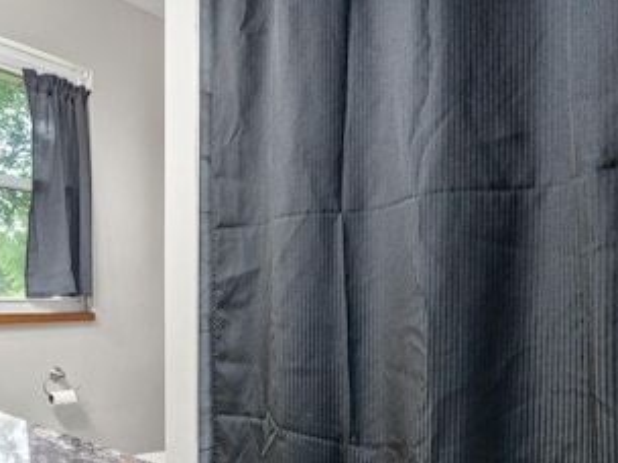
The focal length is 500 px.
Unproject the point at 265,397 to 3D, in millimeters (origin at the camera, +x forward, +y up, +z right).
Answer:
(995, -341, -98)

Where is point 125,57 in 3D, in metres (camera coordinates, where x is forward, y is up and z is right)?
(2.39, 0.83, -0.91)

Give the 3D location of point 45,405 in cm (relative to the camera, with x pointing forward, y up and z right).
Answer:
(187, -73, -111)

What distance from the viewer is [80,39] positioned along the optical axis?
2183mm

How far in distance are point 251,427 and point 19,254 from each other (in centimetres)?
146

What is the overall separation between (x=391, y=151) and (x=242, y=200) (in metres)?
0.33

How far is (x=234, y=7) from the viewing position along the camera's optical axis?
1.12m

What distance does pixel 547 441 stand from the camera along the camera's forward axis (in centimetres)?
72

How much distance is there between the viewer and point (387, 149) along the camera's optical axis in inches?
35.9

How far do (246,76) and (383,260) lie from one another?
0.50 meters

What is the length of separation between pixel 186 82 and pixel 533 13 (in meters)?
0.71

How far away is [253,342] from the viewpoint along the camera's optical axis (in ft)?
3.42

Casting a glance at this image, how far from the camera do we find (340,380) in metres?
0.90

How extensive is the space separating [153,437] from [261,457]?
1.64 metres

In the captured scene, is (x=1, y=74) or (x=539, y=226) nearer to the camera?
(x=539, y=226)

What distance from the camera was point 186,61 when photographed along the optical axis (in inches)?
47.0

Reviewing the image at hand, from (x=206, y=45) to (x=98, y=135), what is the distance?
1.30 m

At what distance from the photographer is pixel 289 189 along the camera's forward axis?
964 millimetres

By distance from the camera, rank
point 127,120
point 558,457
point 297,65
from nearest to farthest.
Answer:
point 558,457
point 297,65
point 127,120

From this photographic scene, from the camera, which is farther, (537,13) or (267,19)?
(267,19)

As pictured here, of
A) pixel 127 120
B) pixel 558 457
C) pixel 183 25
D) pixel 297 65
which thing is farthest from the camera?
pixel 127 120

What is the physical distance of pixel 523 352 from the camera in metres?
0.75

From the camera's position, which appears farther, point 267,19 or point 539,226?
point 267,19
